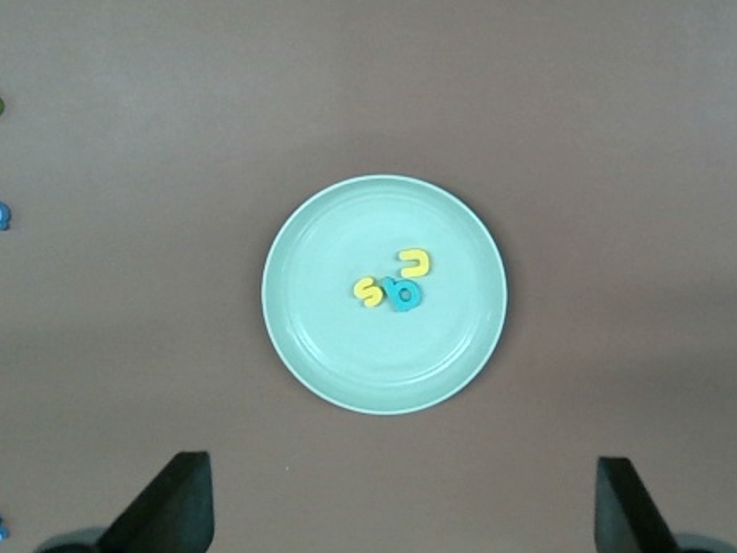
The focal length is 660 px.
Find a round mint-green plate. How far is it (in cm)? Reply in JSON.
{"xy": [378, 358], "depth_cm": 55.8}
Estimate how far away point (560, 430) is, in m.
0.571
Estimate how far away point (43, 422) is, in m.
0.570
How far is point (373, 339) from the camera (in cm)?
55.7
